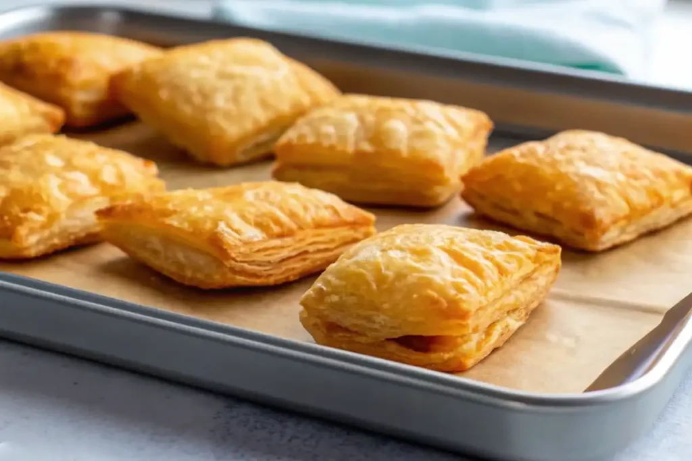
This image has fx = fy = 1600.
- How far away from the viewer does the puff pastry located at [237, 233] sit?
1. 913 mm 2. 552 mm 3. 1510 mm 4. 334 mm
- 2
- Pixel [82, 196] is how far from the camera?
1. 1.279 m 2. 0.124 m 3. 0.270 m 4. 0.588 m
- 4
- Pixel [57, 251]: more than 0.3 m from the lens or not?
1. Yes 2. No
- 1
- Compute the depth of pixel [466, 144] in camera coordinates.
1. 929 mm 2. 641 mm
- 2
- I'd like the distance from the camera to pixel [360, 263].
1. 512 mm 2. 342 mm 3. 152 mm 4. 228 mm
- 1
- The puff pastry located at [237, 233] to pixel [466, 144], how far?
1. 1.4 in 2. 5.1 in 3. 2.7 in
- 2
